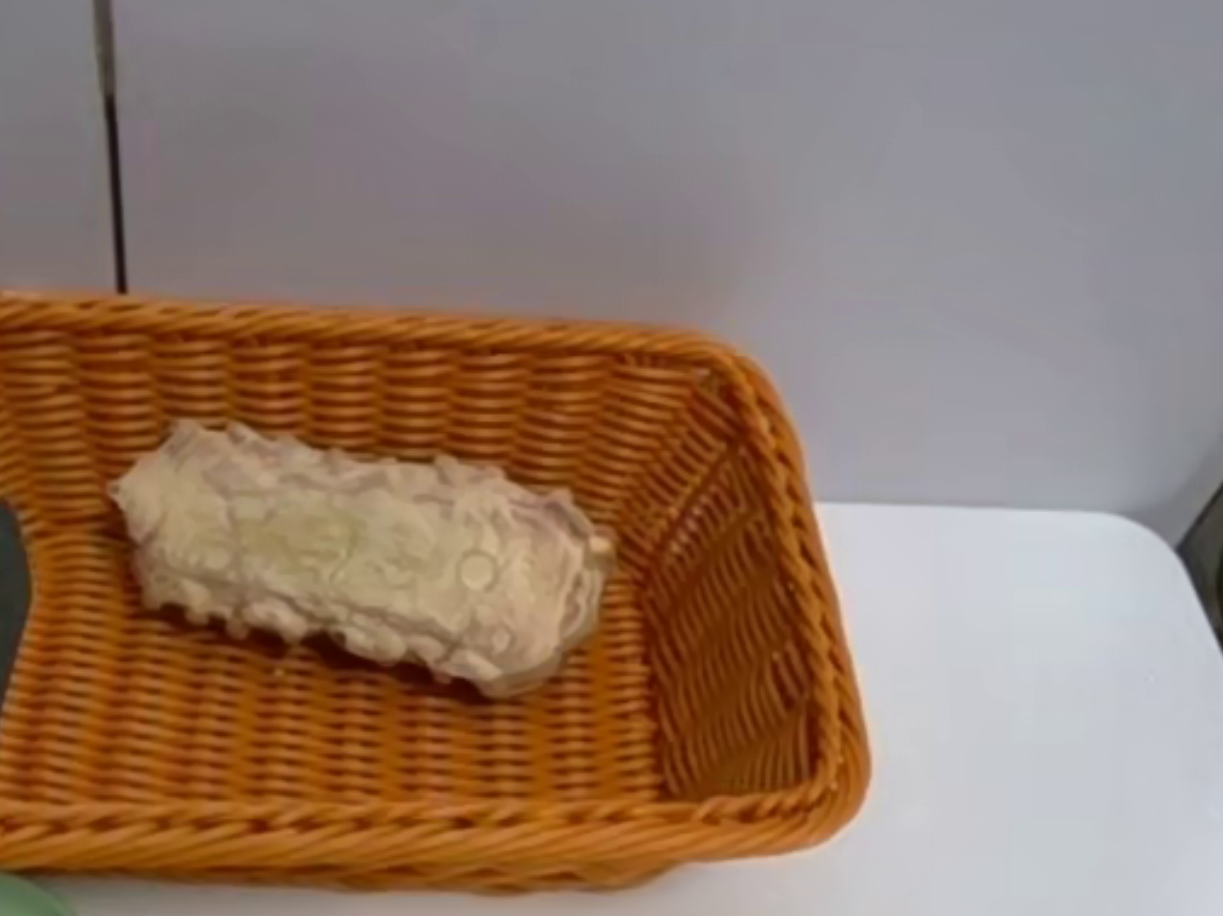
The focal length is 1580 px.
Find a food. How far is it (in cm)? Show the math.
Pixel: (410, 560)
Edge pixels: (112, 489), (599, 607)
Span in pixels = √((599 - 112)² + (607 - 489)²) = 501 px
Real span ≈ 15.8 cm
Distance from the camera = focal length · real span / span in pixels = 1580 · 15.8 / 501 = 49.8 cm
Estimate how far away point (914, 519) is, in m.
0.61
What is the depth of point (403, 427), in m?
0.53
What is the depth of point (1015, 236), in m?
0.51
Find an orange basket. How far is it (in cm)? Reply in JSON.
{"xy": [260, 759], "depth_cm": 49.2}
